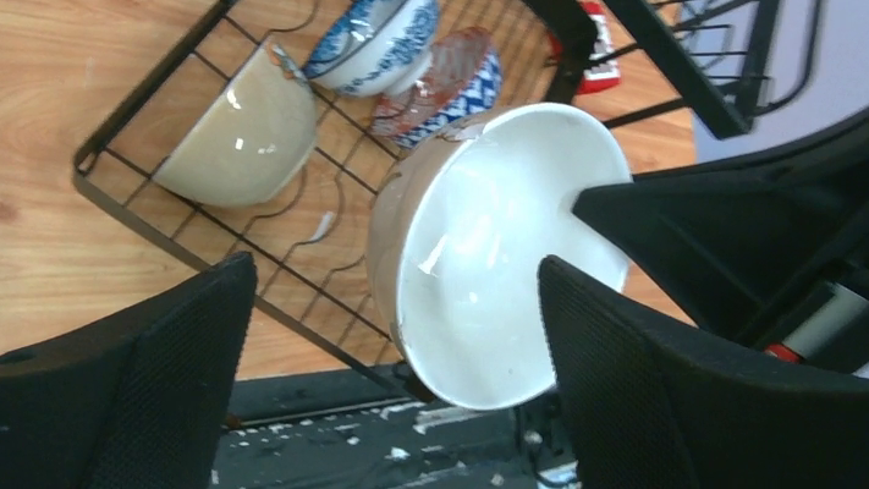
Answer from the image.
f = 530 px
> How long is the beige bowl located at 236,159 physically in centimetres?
9.5 cm
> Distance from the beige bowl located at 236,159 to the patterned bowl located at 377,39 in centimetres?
12.0 cm
